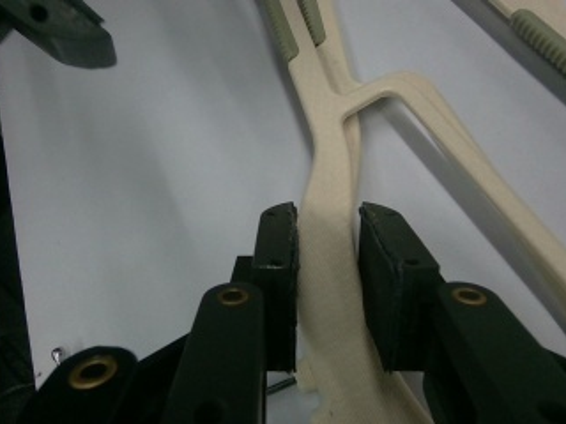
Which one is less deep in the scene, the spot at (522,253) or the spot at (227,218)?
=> Should be the spot at (522,253).
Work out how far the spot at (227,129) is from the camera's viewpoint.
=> 5.5 inches, roughly.
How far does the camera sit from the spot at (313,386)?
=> Somewhere near 3.3 inches.
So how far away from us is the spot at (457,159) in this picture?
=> Depth: 3.8 inches.
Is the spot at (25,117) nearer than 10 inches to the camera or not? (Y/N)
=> Y
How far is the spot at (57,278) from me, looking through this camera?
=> The depth is 5.1 inches.
